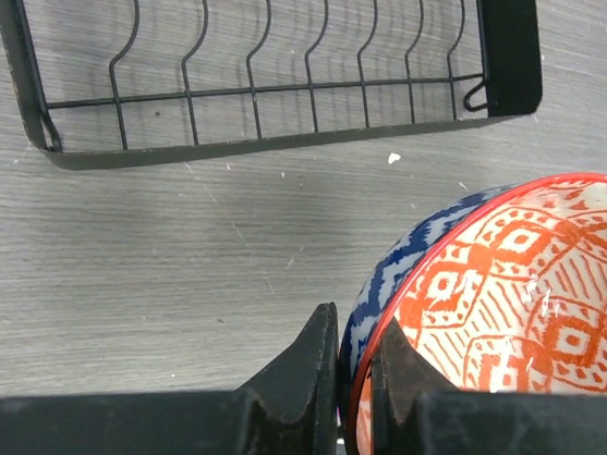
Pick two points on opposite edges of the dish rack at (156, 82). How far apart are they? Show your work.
True size ≈ 28.2 cm
Edge pixels: (14, 84), (541, 84)
Apparent size = 541 - 14 = 527 px
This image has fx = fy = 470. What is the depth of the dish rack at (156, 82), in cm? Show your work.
Depth = focal length × true size / apparent size = 470 × 28.2 / 527 = 25.1 cm
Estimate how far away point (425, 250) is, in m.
0.113
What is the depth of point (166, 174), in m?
0.272
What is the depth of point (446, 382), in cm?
8.6
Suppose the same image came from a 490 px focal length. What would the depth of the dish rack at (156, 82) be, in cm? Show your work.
Depth = focal length × true size / apparent size = 490 × 28.2 / 527 = 26.2 cm
